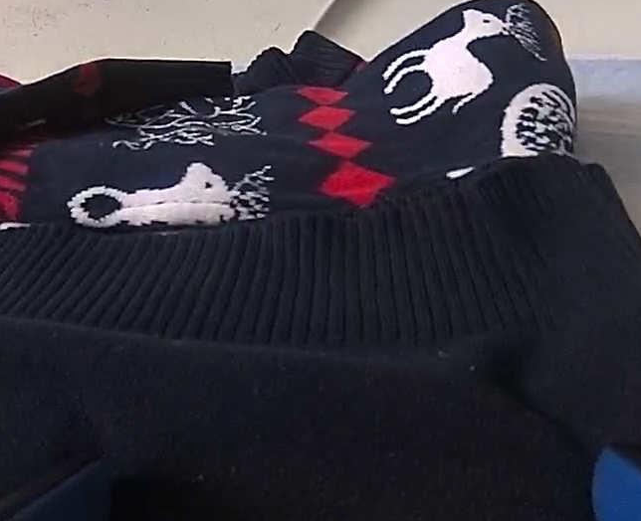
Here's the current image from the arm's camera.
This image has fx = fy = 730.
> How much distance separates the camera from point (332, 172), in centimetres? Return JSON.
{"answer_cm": 23.9}
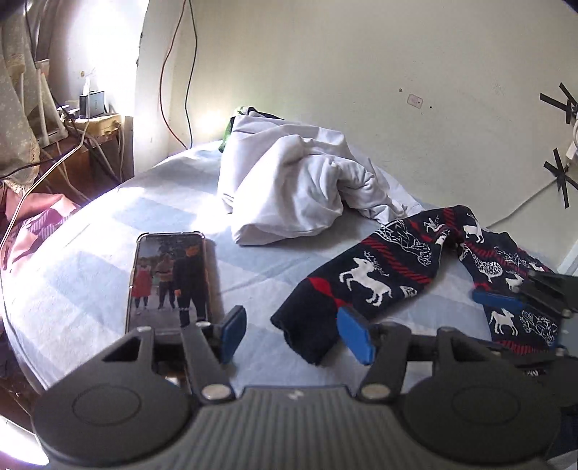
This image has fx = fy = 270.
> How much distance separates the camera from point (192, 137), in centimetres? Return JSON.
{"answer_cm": 62.6}
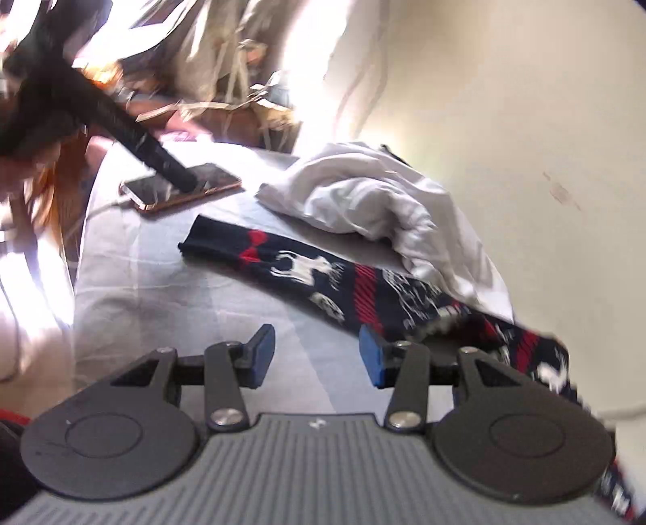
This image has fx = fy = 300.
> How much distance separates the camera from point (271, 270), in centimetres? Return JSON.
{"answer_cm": 26.0}
